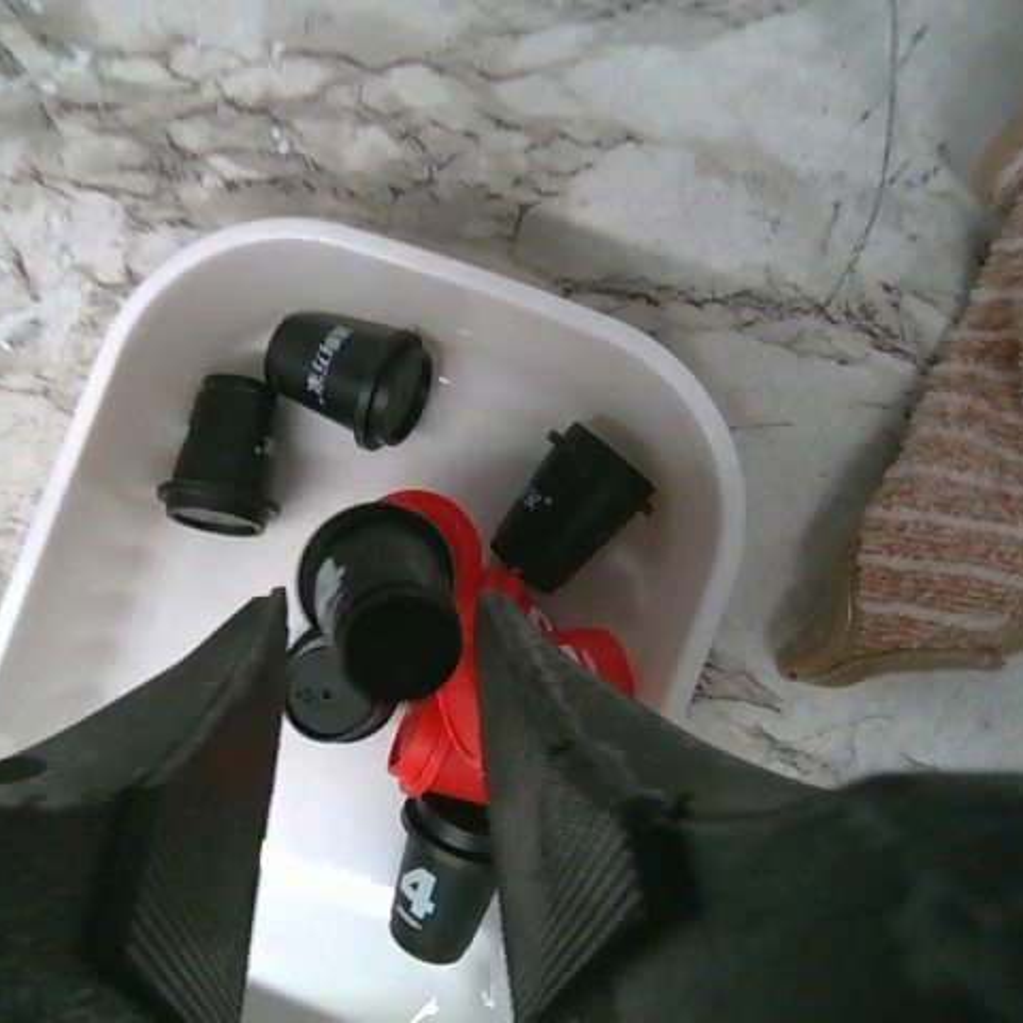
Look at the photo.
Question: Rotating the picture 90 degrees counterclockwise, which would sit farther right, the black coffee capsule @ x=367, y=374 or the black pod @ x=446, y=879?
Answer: the black pod

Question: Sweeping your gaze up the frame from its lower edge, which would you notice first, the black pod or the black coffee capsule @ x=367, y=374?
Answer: the black pod

